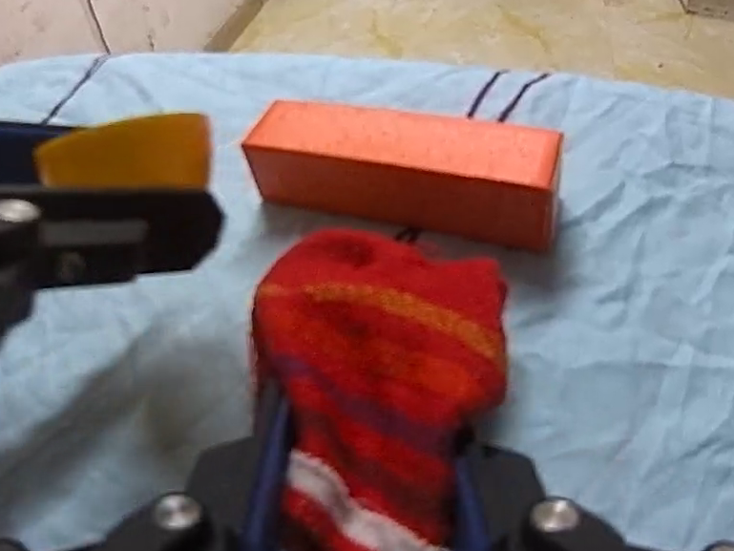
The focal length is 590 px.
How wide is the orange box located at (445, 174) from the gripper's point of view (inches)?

~1.2 in.

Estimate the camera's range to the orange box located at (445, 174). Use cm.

~14.7 cm.

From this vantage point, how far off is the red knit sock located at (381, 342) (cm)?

~11.3 cm.

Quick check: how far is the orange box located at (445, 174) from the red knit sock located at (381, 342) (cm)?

~5.4 cm.

